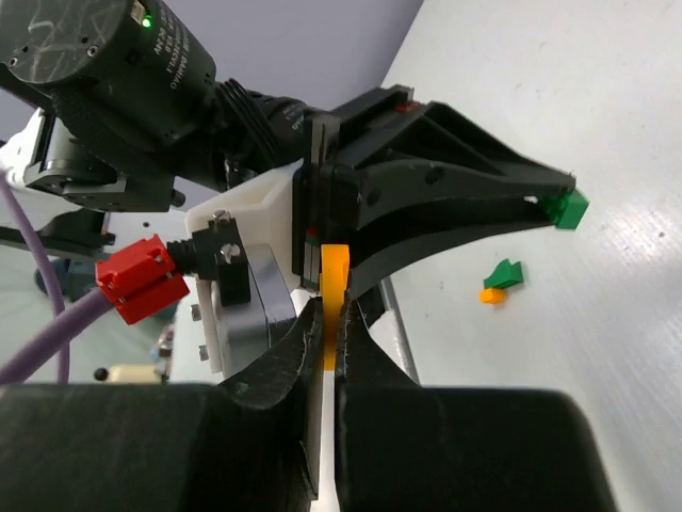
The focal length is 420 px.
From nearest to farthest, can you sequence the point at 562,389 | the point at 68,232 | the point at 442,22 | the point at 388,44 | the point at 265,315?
the point at 265,315
the point at 562,389
the point at 68,232
the point at 442,22
the point at 388,44

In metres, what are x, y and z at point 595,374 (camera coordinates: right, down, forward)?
(0.169, 0.083, 0.286)

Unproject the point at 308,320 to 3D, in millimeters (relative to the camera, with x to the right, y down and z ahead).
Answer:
(-12, 19, 118)

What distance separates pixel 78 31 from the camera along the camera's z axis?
135mm

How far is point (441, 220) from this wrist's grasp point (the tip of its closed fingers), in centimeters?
7.1

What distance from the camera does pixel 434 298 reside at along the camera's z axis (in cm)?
46.8

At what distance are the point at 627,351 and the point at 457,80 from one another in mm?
354

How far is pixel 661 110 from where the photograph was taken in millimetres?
274

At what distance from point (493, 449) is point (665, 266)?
29.3cm

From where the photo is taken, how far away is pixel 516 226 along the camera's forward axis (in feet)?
0.651

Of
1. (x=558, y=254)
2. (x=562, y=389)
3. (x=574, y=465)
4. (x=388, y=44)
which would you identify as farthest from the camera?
(x=388, y=44)

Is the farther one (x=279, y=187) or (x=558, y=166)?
(x=558, y=166)

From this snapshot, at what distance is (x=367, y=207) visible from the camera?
0.149 meters

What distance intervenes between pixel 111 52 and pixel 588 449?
0.164m

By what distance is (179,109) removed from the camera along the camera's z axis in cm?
17.1

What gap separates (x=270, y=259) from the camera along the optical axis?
0.467ft

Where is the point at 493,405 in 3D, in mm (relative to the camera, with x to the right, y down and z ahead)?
(11, 12, 33)

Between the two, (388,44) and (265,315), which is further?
(388,44)

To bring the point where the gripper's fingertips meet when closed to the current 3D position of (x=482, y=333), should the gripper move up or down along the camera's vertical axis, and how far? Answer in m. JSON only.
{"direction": "down", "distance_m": 0.056}

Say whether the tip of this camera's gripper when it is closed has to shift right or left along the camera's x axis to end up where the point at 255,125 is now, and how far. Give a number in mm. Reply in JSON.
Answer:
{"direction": "left", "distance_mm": 35}

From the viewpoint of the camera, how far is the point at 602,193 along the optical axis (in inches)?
11.93

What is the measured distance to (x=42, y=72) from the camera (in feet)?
0.441

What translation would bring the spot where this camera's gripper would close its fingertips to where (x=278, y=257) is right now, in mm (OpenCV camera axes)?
(-22, -17, 13)

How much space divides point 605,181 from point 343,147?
0.769 ft

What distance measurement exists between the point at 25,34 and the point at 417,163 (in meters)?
0.141

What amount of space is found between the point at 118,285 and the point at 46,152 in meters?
0.170

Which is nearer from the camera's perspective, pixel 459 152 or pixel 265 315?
pixel 265 315
